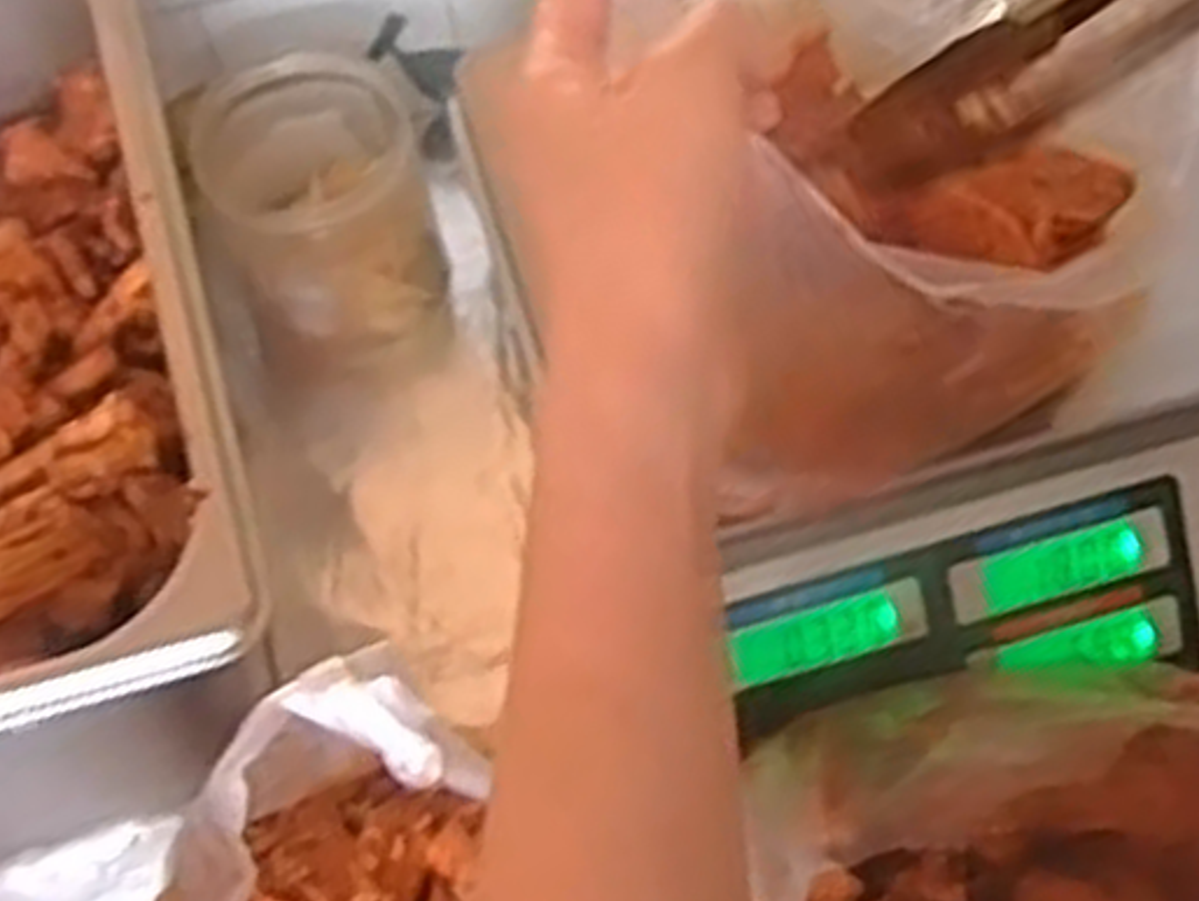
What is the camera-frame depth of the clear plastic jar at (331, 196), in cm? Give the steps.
Edges: (316, 49), (316, 379)
True size parallel to the image plane ≈ 13.5 cm
Apparent size = 379 - 49 = 330 px
Focal length ≈ 1770 px
Depth = focal length · true size / apparent size = 1770 · 13.5 / 330 = 72.4 cm
